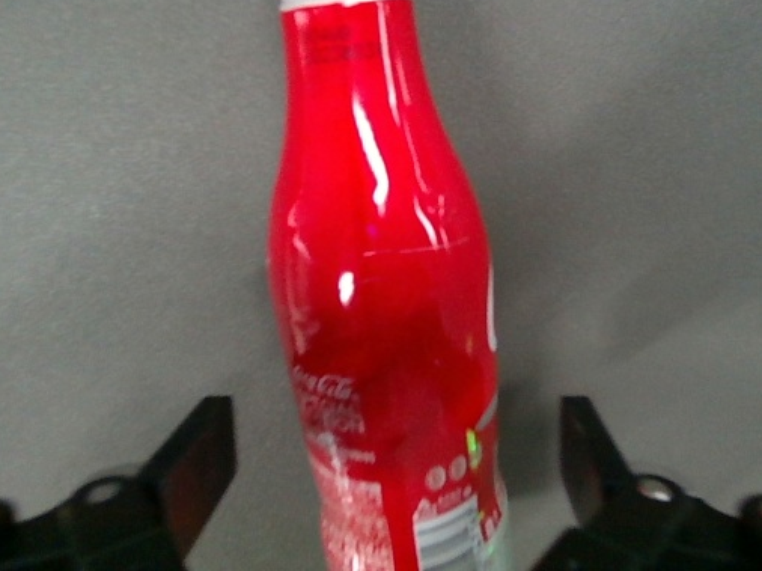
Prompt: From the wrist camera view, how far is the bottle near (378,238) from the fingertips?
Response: 6.1 centimetres.

